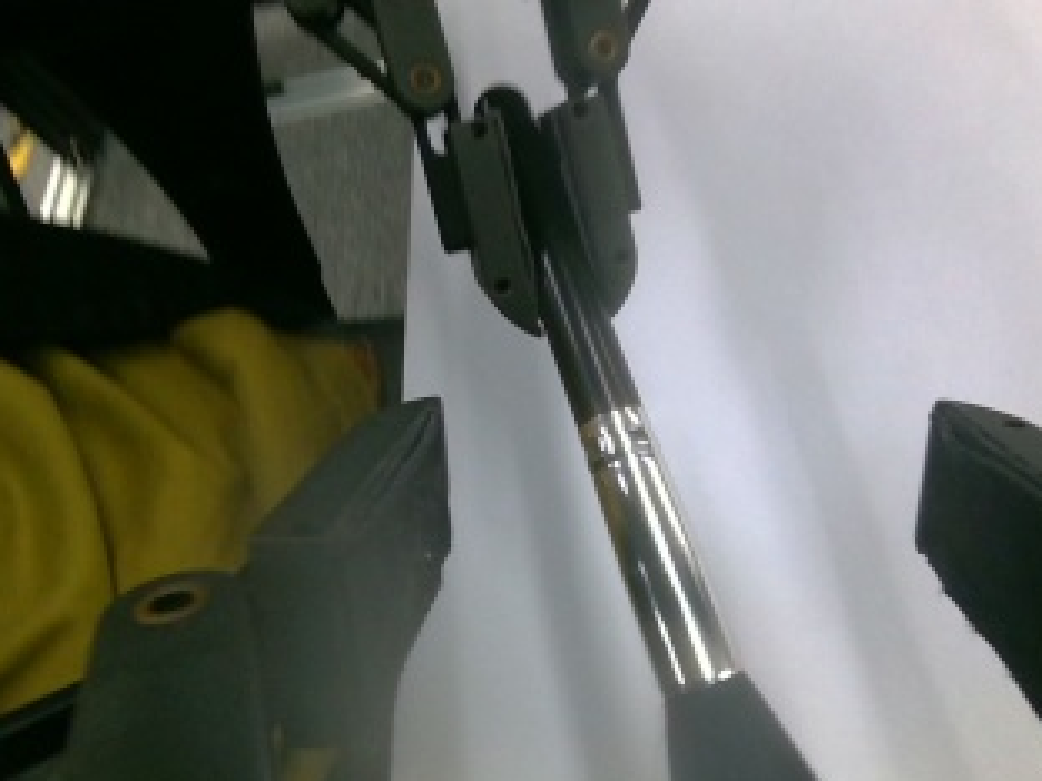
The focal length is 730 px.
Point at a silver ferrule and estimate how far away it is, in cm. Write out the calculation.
Location: (686, 642)
Opposite edges: (619, 563), (685, 539)
Span in the image = √((685 - 619)² + (563 - 539)²) = 70 px
True span ≈ 1.2 cm
Depth = focal length × true span / span in the image = 730 × 1.2 / 70 = 12.5 cm
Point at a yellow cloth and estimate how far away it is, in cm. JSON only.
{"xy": [108, 462], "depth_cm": 28.4}
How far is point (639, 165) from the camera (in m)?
0.270
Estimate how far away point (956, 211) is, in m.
0.246
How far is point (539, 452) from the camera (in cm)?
22.6
